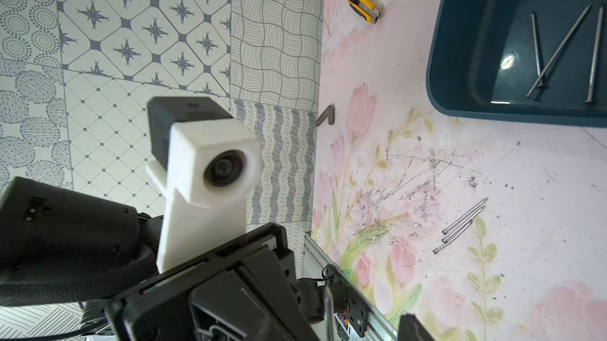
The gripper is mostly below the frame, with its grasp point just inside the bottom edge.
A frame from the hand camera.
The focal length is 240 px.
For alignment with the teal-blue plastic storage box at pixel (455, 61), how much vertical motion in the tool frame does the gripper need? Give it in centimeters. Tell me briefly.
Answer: You need 9.4 centimeters up.
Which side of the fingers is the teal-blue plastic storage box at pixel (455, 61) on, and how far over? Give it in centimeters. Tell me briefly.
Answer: It comes to 14.2 centimeters to the right.
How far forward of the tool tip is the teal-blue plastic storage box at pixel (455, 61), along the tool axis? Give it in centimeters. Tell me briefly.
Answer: Close to 25.6 centimeters.
